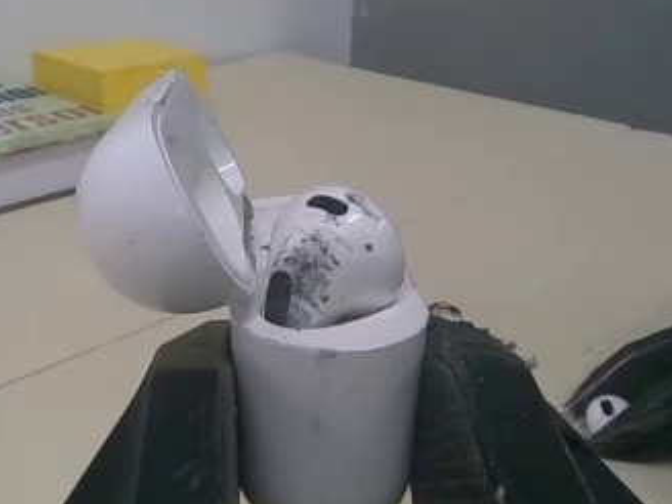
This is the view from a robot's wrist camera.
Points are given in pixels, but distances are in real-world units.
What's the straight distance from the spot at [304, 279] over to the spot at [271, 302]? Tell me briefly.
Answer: Approximately 4 mm.
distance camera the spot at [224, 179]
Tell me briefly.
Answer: The depth is 79 mm.
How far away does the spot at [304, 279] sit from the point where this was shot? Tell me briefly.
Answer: The spot at [304, 279] sits about 76 mm away.
